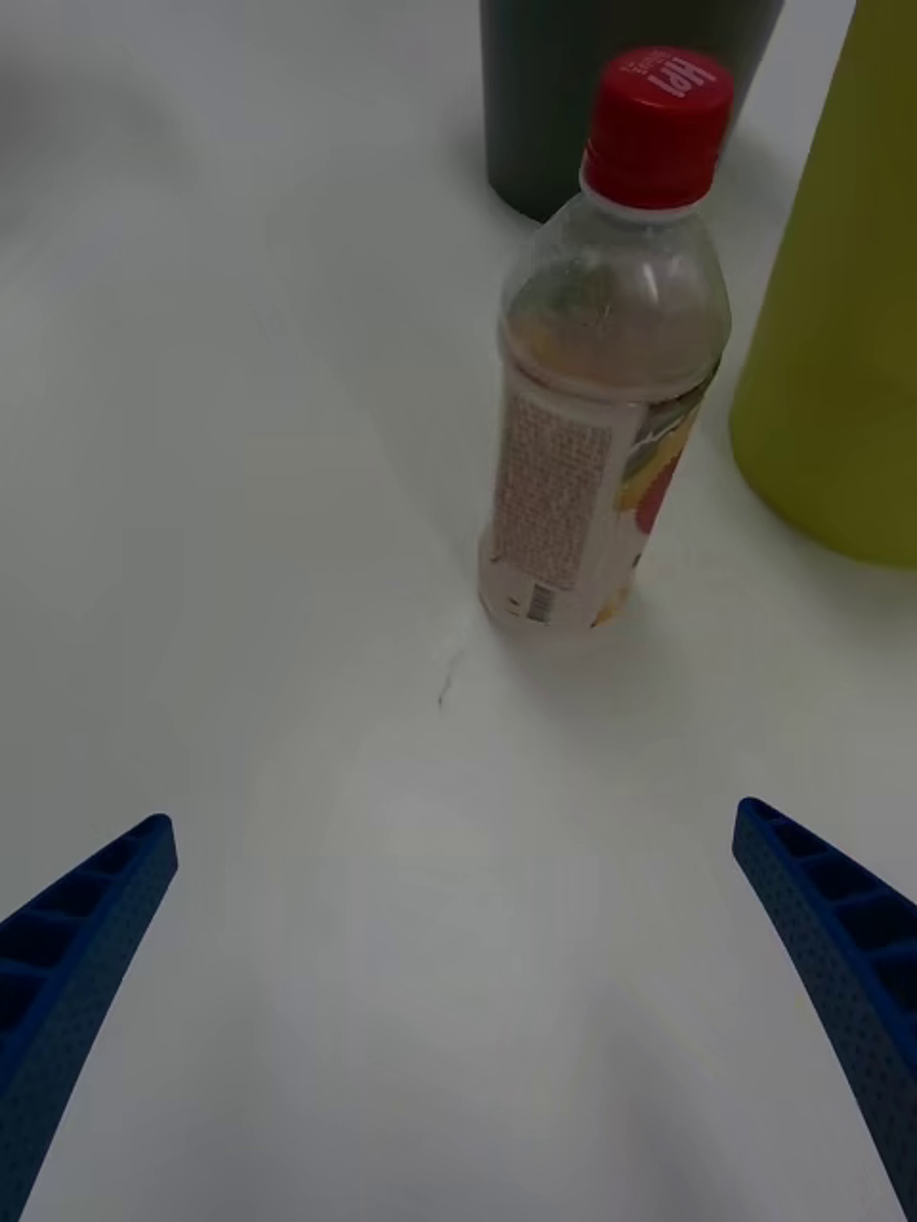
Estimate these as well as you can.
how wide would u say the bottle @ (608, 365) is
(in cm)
It measures about 6.3 centimetres.

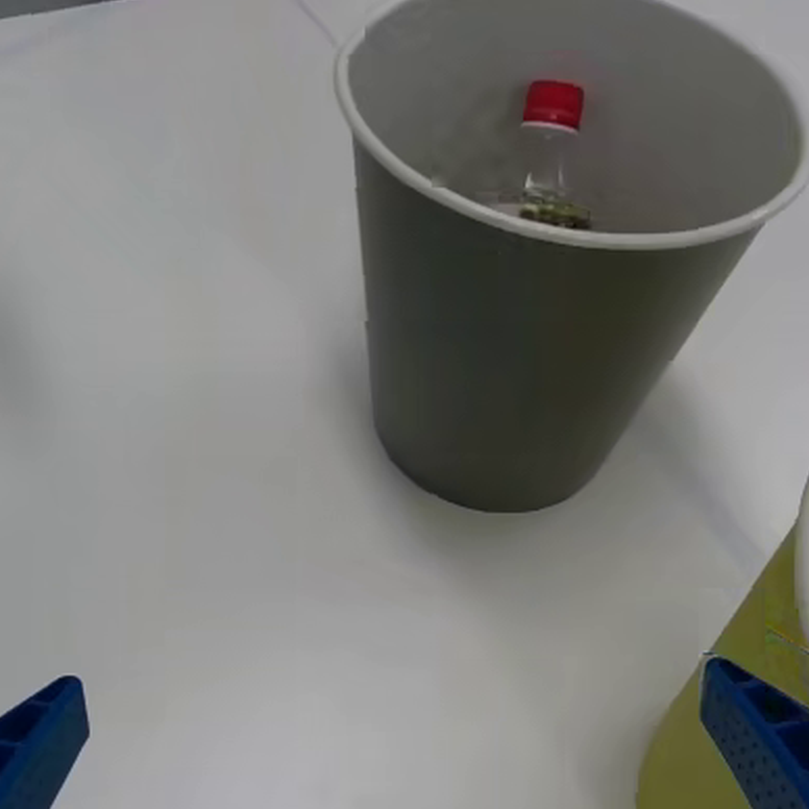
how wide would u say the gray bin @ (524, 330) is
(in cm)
It measures about 19.1 centimetres.

